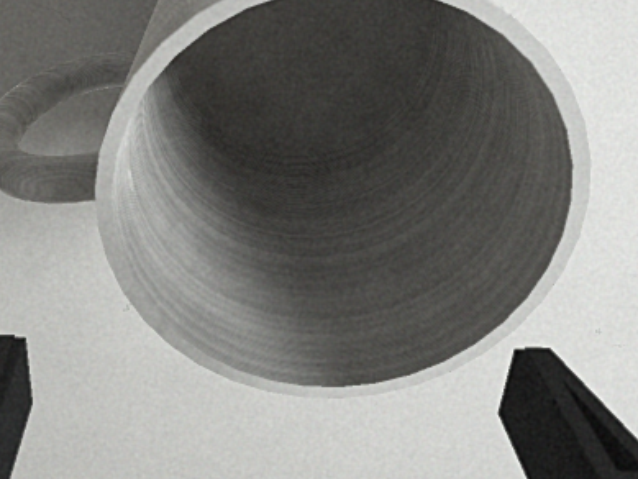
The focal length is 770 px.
| distance from camera to the mug located at [319, 153] | 25.3 cm |
| distance from camera to the surface at [27, 63] | 23.3 cm |
| distance from camera to the surface at [379, 317] | 17.7 cm |
